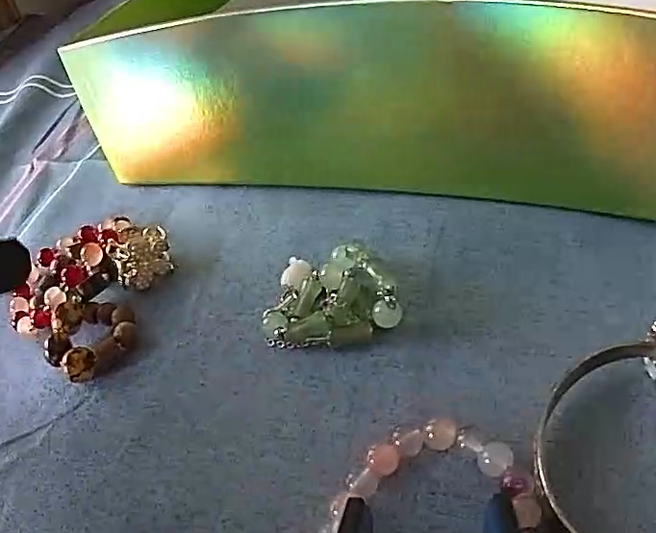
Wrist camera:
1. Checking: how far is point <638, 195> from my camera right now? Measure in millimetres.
I'd estimate 171 mm.
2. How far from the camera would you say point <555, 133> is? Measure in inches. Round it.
I'd say 7 in.
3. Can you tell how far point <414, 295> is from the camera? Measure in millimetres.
Maybe 176 mm.
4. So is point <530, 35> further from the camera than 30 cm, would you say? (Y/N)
N
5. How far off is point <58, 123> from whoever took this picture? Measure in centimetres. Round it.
About 36 cm.
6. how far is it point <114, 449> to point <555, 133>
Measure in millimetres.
Approximately 161 mm.
